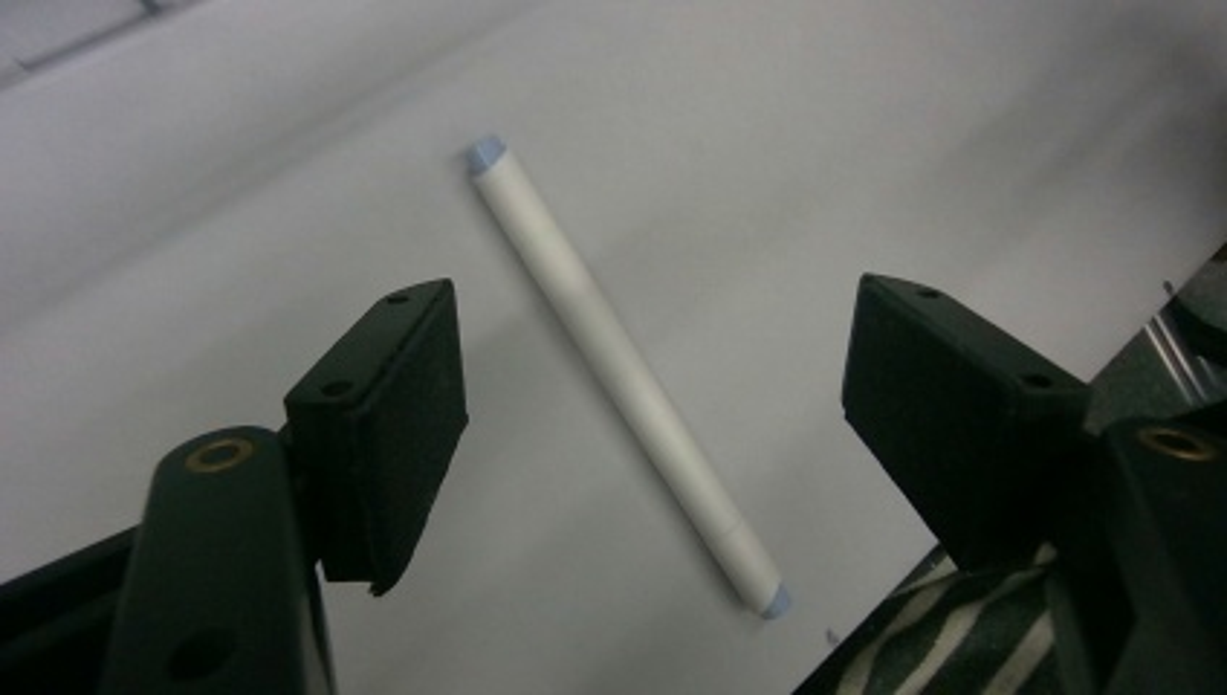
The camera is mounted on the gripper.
the marker size along longest axis (centimetres): 14.9
gripper opening for the marker (centimetres): 1.2
the marker depth (from camera) (centimetres): 16.6
